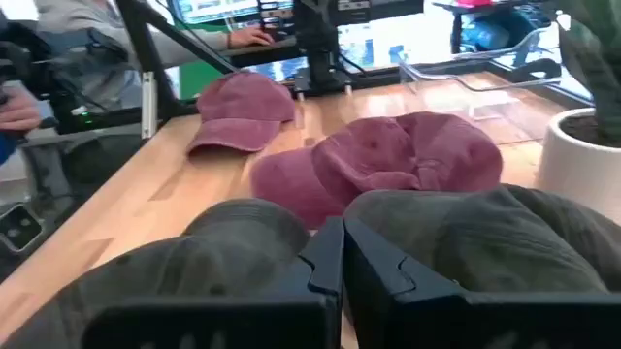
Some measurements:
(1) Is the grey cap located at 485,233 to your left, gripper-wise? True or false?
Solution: False.
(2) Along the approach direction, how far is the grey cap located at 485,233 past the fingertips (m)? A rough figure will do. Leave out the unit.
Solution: 0.06
